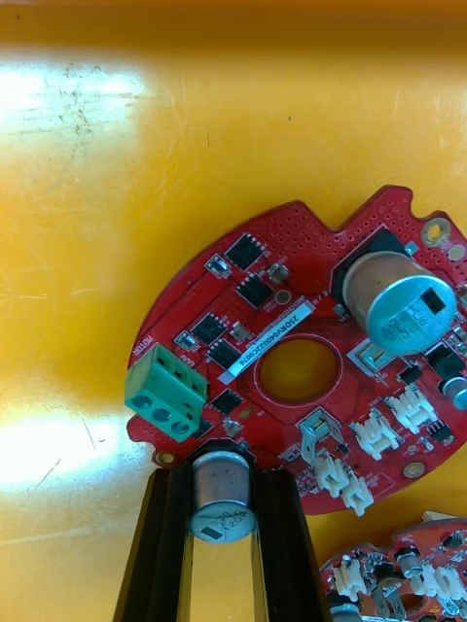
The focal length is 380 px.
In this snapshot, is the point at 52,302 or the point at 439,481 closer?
the point at 52,302

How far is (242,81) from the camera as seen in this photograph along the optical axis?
79mm

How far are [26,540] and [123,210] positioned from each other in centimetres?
10.3

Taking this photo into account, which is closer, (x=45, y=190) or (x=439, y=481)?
(x=45, y=190)

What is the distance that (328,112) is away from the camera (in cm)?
8.3

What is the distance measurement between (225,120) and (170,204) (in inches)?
0.83

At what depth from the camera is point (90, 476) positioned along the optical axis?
0.109 m

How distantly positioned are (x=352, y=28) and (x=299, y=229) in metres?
0.043

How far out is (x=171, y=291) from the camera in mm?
87

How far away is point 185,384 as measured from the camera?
0.285 feet

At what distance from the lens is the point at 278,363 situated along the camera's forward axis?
9.7 centimetres

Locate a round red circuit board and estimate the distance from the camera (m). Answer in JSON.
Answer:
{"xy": [282, 282], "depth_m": 0.087}

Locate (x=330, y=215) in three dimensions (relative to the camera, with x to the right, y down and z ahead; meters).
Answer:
(0.025, -0.021, 0.092)

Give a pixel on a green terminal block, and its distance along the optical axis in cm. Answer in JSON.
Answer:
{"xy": [166, 392], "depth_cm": 8.2}

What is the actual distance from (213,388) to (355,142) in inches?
2.63

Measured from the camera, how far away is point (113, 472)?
0.358 feet

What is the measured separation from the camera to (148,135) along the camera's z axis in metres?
0.080

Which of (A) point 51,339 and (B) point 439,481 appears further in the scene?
(B) point 439,481

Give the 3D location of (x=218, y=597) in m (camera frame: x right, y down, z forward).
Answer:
(-0.002, 0.106, 0.136)
